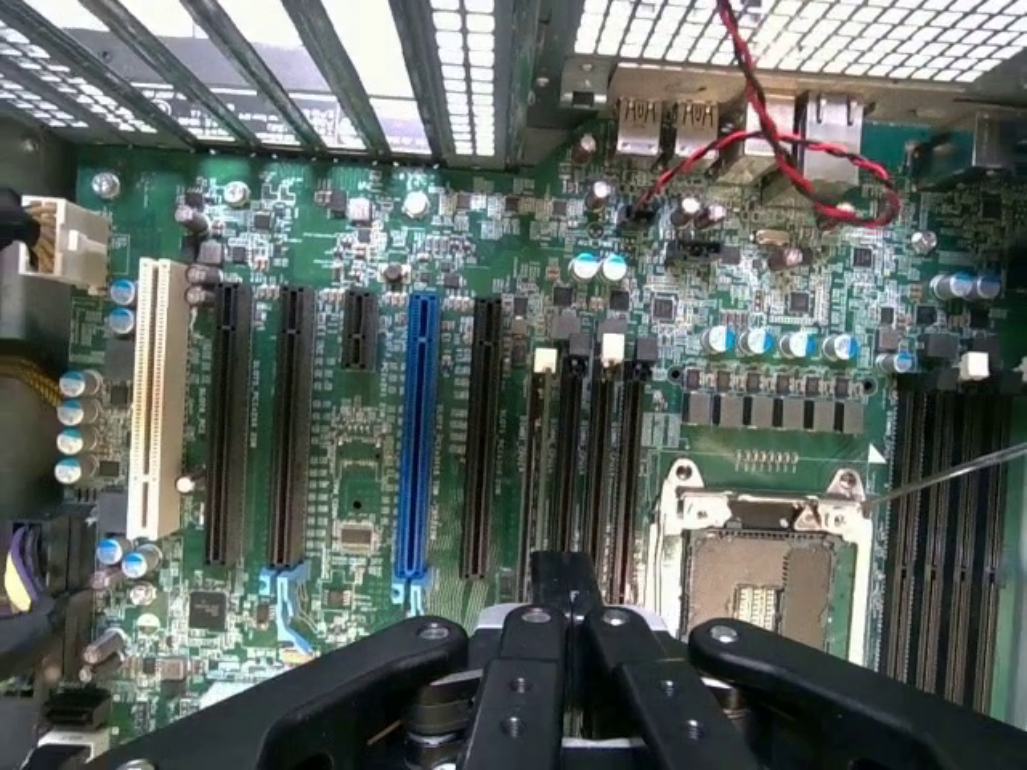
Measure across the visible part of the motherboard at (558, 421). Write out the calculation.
True span ≈ 26.9 cm
Edges: (90, 445), (903, 405)
Span in the image = √((903 − 90)² + (445 − 405)²) = 814 px
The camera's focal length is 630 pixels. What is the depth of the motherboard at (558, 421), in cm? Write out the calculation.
Depth = focal length × true span / span in the image = 630 × 26.9 / 814 = 20.8 cm
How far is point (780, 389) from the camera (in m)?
0.209
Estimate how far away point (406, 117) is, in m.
0.173
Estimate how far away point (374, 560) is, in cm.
20.8
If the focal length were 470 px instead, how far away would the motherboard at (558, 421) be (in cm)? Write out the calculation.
Depth = focal length × true span / span in the image = 470 × 26.9 / 814 = 15.5 cm
